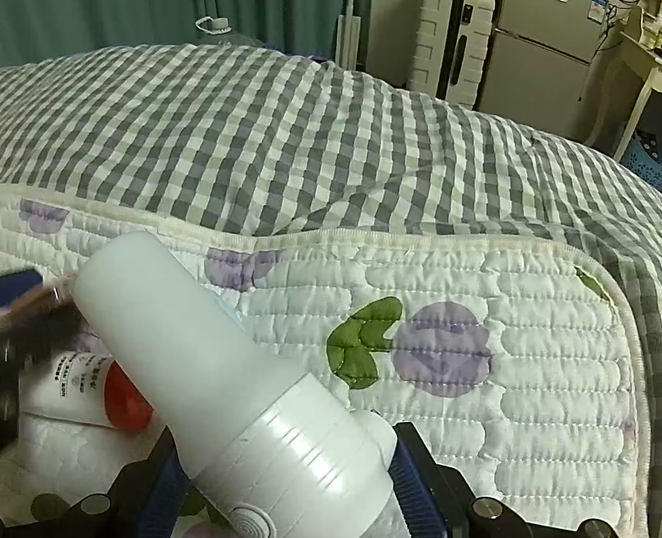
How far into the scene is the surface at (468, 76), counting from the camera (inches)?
54.3 in.
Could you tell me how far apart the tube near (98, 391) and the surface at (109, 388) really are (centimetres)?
0.6 cm.
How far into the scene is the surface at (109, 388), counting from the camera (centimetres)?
15.4 cm.
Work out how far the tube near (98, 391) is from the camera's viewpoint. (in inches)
6.0 in.
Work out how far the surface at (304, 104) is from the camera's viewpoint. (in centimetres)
28.5 cm.
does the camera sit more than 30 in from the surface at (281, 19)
Yes.
